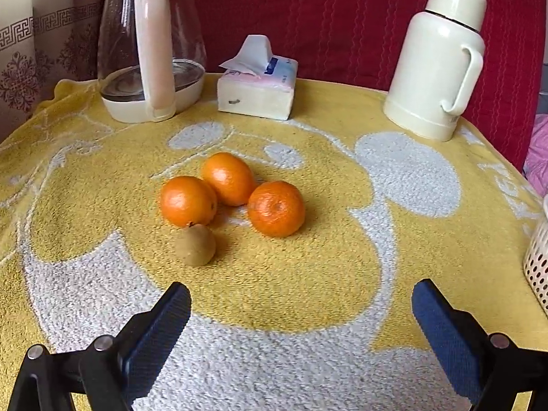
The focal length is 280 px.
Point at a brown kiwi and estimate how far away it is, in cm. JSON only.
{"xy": [195, 244], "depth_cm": 16.3}
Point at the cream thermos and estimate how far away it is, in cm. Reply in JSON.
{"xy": [440, 62], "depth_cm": 31.5}
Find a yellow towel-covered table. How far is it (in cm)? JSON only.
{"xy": [304, 276], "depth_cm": 18.3}
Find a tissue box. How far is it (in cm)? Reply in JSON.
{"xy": [258, 87], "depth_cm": 31.3}
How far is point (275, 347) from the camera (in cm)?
14.4
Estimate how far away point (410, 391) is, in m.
0.13
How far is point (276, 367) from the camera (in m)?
0.14
